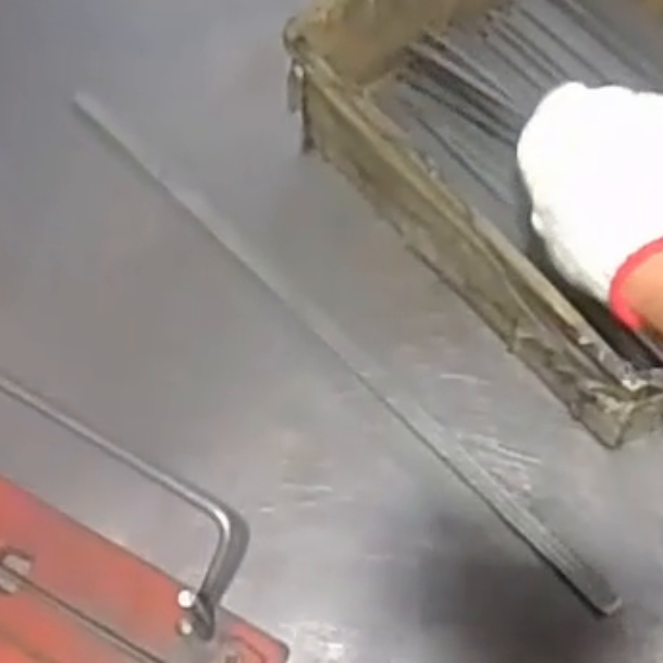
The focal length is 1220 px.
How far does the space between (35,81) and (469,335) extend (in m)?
0.265

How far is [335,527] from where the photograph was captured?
1.686 ft

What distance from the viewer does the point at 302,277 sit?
1.870 ft

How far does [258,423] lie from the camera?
536mm

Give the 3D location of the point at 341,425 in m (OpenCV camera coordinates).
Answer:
(0.004, 0.041, 0.536)

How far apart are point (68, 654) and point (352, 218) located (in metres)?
0.238

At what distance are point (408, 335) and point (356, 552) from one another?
10.5 centimetres

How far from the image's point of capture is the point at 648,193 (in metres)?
0.480

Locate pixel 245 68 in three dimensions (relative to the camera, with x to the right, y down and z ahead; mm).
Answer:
(-45, -137, 635)

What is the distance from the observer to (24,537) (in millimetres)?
513

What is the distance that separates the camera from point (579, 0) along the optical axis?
1.991ft

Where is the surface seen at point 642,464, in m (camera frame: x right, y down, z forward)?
(0.135, 0.057, 0.525)

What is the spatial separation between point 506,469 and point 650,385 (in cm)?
8.6

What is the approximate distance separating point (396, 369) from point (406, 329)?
0.021m

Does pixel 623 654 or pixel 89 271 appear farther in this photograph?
pixel 89 271

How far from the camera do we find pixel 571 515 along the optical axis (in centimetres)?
51.5

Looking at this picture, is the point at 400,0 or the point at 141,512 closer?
the point at 141,512

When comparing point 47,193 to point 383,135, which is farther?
point 47,193

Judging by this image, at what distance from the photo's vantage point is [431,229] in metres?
0.559

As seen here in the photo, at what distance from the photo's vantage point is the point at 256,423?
536 millimetres

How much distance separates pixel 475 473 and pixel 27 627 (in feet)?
0.640
